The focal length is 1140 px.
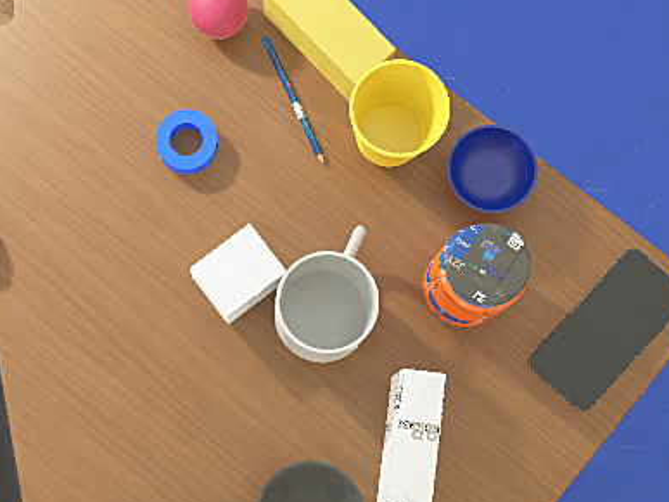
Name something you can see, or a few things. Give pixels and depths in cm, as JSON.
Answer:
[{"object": "ball", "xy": [218, 7], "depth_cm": 106.7}, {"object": "phone", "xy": [607, 329], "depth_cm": 108.1}, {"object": "bowl", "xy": [491, 168], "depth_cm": 110.8}]

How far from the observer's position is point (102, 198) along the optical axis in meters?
1.082

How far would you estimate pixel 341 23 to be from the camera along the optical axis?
107.2cm

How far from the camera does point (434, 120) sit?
1063 mm

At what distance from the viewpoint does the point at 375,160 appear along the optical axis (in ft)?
3.537

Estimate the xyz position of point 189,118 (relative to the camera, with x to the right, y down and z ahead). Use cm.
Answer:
(-13.8, -12.5, 108.2)

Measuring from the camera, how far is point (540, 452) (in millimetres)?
1064

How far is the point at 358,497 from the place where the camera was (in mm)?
1017

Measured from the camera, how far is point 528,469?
1.060 m

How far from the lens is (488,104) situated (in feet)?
6.850
